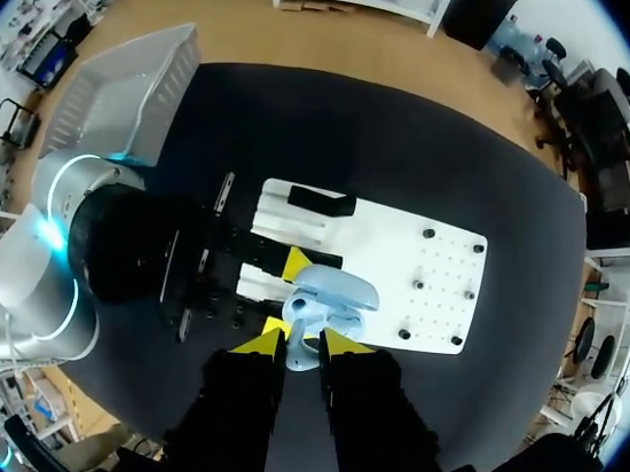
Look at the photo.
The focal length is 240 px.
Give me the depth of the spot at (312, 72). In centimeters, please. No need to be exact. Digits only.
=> 29
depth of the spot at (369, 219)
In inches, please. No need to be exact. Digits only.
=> 11
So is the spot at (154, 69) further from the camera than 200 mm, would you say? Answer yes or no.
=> yes
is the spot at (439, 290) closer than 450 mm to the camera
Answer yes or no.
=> yes
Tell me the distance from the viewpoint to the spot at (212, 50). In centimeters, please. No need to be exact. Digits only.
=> 113
